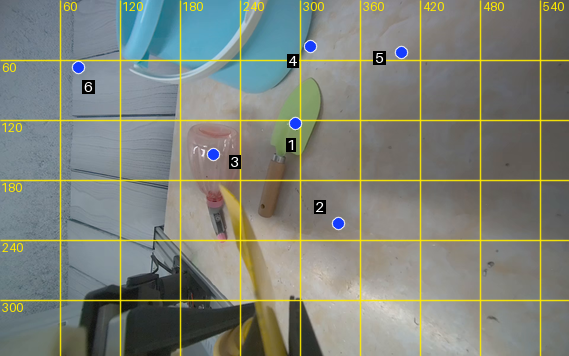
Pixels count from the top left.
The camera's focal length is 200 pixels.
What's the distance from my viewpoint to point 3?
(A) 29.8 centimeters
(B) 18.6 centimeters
A
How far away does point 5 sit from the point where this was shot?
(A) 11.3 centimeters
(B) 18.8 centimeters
B
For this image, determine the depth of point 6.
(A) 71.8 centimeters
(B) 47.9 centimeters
B
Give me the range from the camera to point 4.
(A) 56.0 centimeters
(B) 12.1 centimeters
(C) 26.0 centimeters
C
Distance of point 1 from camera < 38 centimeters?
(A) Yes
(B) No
A
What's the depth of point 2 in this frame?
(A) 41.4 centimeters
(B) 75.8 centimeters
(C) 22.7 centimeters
C
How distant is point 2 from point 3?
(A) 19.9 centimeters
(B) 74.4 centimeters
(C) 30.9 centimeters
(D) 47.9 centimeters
A
